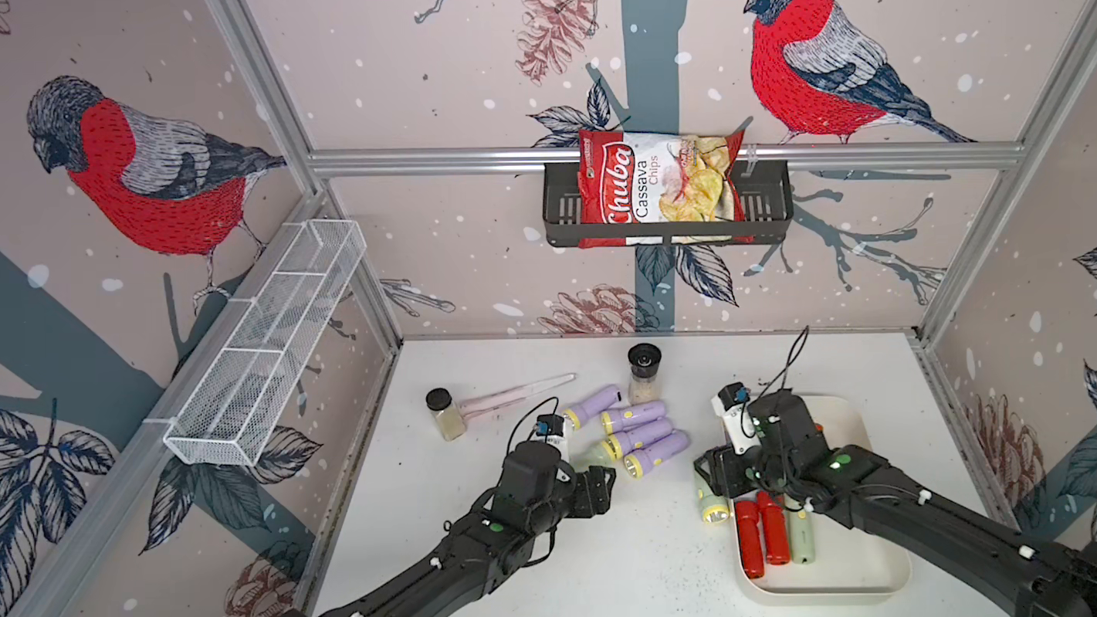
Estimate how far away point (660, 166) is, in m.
0.875
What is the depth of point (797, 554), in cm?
88.5
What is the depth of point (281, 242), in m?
0.878
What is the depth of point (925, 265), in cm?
113.9
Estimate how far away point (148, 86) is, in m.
0.673
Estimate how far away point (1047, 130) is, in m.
0.898
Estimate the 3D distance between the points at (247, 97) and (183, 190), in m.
0.216
